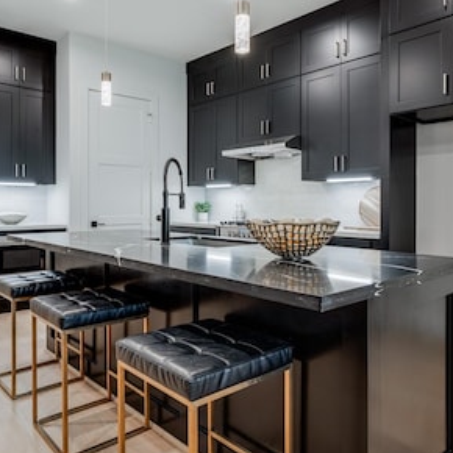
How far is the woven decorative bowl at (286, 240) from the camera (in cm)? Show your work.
Edges: (246, 226), (339, 225)
Physical span ≈ 34.5 cm
Apparent span = √((339 - 246)² + (226 - 225)²) = 93 px
Focal length ≈ 430 px
Depth = focal length × physical span / apparent span = 430 × 34.5 / 93 = 159.5 cm
